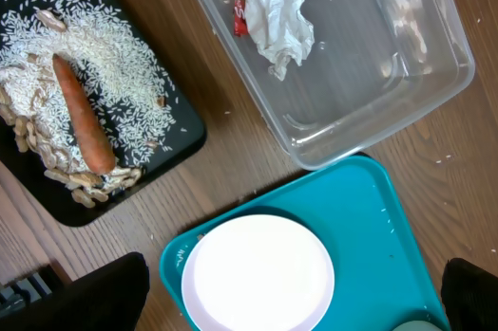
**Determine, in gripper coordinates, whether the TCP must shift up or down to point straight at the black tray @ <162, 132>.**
down

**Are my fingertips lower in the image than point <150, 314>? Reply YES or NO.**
NO

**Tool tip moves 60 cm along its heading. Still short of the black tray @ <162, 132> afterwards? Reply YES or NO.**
NO

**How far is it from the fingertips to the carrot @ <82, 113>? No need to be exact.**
32 cm

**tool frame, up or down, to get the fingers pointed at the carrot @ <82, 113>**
down

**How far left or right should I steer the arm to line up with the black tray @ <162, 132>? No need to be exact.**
left 15 cm

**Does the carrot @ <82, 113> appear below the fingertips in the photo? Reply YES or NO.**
NO

